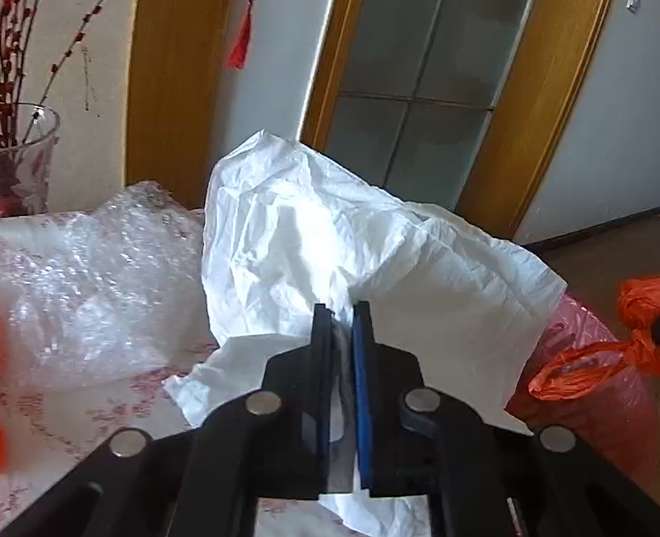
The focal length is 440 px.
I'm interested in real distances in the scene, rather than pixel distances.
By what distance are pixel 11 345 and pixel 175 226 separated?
0.502 ft

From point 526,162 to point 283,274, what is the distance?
1.556m

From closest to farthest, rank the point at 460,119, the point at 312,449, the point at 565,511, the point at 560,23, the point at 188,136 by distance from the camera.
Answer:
the point at 565,511, the point at 312,449, the point at 188,136, the point at 560,23, the point at 460,119

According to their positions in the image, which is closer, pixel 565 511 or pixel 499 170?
pixel 565 511

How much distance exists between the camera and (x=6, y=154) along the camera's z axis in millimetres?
343

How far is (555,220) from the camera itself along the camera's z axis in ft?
5.944

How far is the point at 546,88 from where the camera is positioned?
131.5cm

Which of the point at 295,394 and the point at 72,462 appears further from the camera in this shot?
the point at 72,462

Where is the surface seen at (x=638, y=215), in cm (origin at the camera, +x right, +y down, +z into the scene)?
(224.0, -31.1, 259.4)

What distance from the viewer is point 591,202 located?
192.1 centimetres

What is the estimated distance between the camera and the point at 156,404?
0.803 ft

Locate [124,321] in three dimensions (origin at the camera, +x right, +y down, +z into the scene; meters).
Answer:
(-0.124, 0.035, 0.243)

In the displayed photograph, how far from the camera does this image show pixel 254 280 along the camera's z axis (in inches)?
5.75

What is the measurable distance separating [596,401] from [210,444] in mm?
439

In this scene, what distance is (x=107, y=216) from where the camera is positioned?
294 millimetres

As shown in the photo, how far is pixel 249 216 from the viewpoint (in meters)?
0.155

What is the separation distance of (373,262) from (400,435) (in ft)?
0.201

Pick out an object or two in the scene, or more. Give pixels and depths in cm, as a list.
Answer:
- crumpled white plastic bag (343, 236): 13.2 cm
